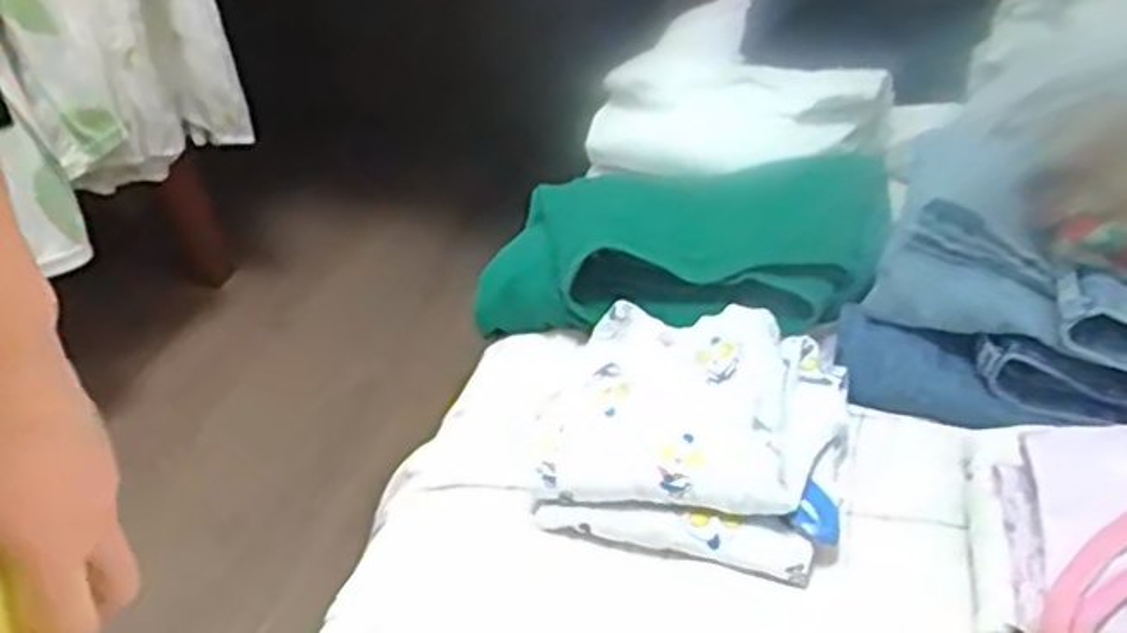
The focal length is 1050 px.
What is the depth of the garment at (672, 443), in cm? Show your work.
Endpoints: (537, 439), (842, 439)
Physical size ≈ 18.1 cm
Apparent size = 842 - 537 = 305 px
Depth = focal length * physical size / apparent size = 1050 * 18.1 / 305 = 62.3 cm
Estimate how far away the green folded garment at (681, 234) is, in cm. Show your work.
Endpoints: (481, 273), (887, 236)
Physical size ≈ 30.0 cm
Apparent size = sqrt((887 - 481)^2 + (273 - 236)^2) = 408 px
Depth = focal length * physical size / apparent size = 1050 * 30.0 / 408 = 77.2 cm
